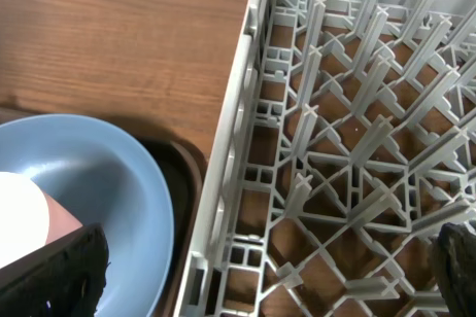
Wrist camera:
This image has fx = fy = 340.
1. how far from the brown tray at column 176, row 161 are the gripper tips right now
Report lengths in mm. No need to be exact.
Approximately 220 millimetres.
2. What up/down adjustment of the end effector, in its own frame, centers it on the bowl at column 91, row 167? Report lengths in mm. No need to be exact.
The TCP, moving up or down in the gripper frame to center on the bowl at column 91, row 167, needs to go 80 millimetres down.
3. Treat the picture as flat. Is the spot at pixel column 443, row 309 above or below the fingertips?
In the picture, the spot at pixel column 443, row 309 is below the fingertips.
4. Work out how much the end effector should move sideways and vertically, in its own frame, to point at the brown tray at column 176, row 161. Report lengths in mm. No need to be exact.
The gripper should go 81 millimetres left and 78 millimetres down.
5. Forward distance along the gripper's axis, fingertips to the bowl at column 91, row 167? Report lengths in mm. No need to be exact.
179 millimetres along the approach axis.
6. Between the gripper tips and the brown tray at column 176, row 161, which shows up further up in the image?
In the image, the brown tray at column 176, row 161 appears further up.
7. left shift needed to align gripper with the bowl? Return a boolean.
True
